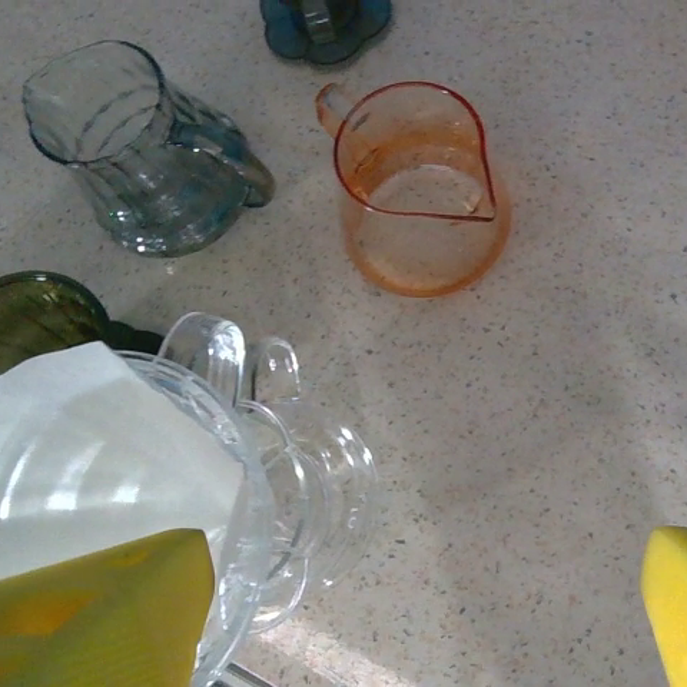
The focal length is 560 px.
Ignoring left and right, is the blue-grey dripper @ (292, 35) up or down from the orange jug @ (418, 186) in the picture?

Up

Assuming the gripper does not move, does the green dripper @ (22, 322) need to slide leftward to line up with it? Reply YES or NO.

NO

Relative to the blue-grey dripper @ (292, 35), tell me if the green dripper @ (22, 322) is right or left in the image.

Left

Going by the photo, to move the orange jug @ (418, 186) to where the green dripper @ (22, 322) is, would you go right or left?

Left

If the robot picked up the blue-grey dripper @ (292, 35), which way would it have to carry it in the image to reach the green dripper @ (22, 322), down or up?

Down

